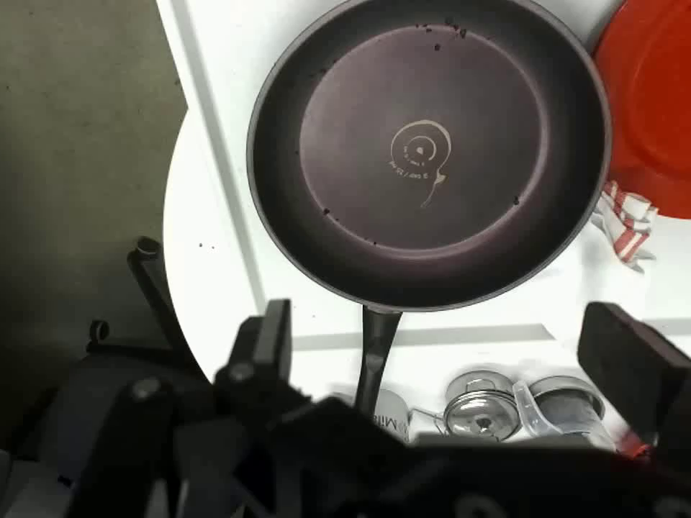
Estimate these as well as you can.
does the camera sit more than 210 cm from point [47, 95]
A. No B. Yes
A

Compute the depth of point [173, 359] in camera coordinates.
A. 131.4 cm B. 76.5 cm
A

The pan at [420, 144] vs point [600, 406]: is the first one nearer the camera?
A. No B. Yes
B

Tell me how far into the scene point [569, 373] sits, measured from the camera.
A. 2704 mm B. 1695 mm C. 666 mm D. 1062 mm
C

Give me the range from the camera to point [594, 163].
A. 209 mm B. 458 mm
B

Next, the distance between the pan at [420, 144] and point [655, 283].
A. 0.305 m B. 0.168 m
A

